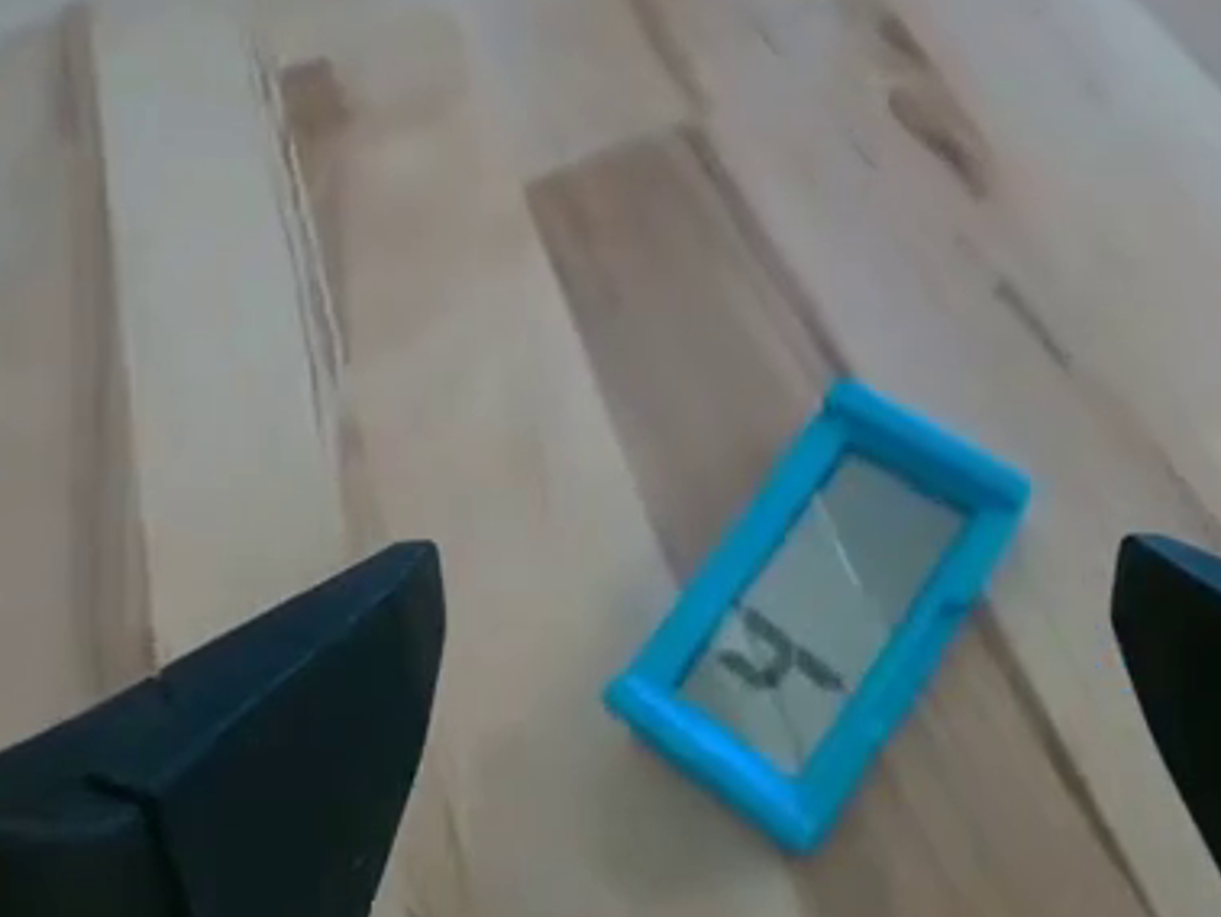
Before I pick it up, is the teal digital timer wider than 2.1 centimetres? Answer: Yes
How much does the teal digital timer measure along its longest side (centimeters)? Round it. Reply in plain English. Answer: Best guess, 6 centimetres.
